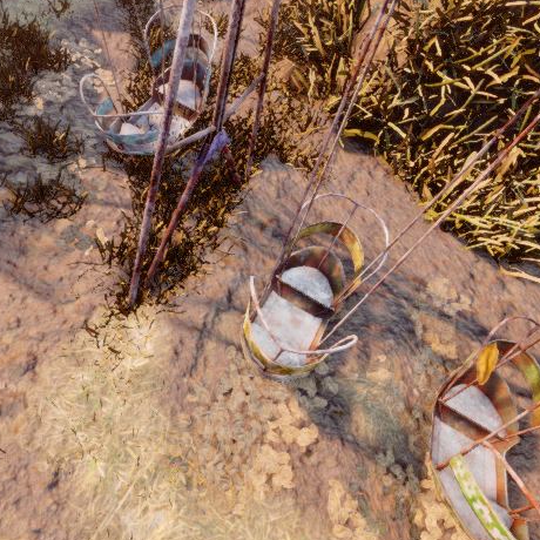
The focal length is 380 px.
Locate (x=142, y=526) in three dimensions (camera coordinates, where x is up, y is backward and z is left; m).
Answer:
(-2.35, -3.39, 1.18)

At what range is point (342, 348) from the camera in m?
3.37

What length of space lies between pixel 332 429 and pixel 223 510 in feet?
5.03

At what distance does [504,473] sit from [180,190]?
551cm

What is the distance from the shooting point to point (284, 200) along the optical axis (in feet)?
21.5

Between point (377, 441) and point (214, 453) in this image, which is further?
point (377, 441)

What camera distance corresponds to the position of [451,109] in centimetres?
810

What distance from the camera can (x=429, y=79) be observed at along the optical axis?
787 centimetres

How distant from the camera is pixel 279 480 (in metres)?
4.15

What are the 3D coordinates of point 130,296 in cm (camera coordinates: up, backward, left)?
(-31, -430, 164)

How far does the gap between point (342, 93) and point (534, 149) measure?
373cm

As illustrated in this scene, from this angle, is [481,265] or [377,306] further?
[481,265]

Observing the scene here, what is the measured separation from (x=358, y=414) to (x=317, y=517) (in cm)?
122

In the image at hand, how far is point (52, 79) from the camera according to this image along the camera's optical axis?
6.90 metres

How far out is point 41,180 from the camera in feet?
16.8

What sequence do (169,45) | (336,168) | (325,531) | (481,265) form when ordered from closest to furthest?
(325,531) < (169,45) < (481,265) < (336,168)

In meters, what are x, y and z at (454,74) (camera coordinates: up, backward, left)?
(3.62, -7.17, -3.39)

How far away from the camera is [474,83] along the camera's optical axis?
7938mm

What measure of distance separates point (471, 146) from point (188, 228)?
6.60m

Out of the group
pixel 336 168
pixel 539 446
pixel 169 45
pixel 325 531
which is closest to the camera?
pixel 325 531

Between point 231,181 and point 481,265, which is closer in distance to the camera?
point 231,181

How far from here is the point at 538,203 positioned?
7989 millimetres

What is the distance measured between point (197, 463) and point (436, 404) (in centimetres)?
294
